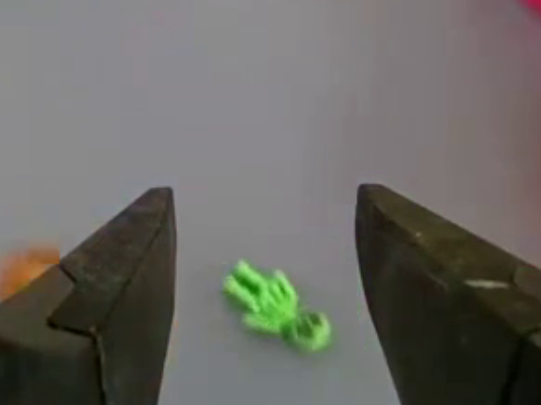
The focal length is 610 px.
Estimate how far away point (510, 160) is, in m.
0.220
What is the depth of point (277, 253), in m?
0.201
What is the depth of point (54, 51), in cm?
22.9
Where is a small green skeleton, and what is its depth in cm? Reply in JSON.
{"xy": [264, 292], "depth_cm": 18.7}
